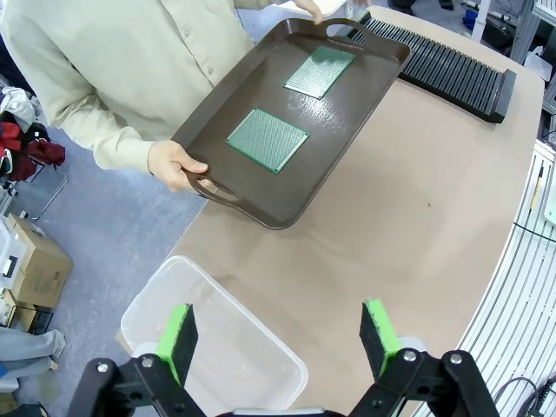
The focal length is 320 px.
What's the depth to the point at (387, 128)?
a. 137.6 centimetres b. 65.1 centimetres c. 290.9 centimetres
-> b.
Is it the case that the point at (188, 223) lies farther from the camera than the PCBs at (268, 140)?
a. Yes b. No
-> a.
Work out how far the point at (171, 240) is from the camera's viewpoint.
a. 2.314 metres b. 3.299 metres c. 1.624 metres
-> c.
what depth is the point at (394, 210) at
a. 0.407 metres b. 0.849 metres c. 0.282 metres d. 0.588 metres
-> d.
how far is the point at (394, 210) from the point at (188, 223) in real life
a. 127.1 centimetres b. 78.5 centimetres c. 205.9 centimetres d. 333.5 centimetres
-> a.
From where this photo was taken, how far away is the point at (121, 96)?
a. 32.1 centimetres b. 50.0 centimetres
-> b.
